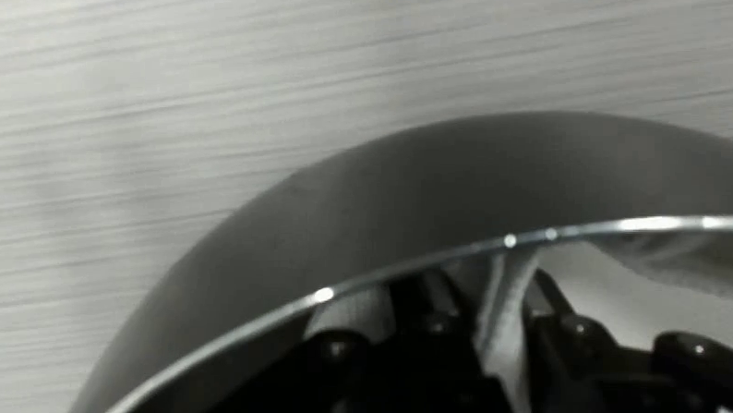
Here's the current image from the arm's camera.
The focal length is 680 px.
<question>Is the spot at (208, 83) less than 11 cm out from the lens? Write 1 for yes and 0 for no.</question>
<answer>0</answer>
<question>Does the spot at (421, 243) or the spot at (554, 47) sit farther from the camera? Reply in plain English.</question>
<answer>the spot at (554, 47)</answer>
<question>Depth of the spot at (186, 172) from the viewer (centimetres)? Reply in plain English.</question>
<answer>19.1 cm, roughly.</answer>
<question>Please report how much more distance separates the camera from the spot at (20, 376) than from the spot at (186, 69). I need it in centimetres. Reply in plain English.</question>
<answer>That's about 2.8 cm.</answer>
